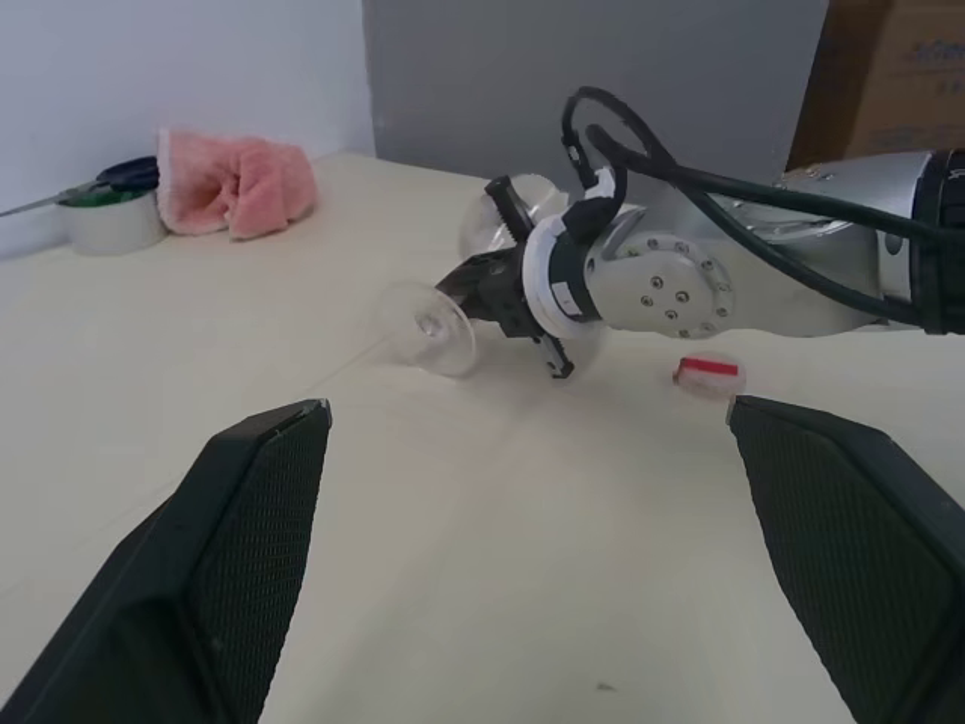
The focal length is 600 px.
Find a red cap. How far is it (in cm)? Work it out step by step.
Pixel: (704, 373)
Edge pixels: (675, 371), (745, 380)
Apparent span = sqrt((745 - 675)^2 + (380 - 371)^2) = 71 px
Physical span ≈ 4.1 cm
Distance = focal length * physical span / apparent span = 600 * 4.1 / 71 = 34.6 cm
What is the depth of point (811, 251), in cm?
20.7
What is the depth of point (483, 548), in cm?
26.2
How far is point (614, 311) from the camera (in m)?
0.283
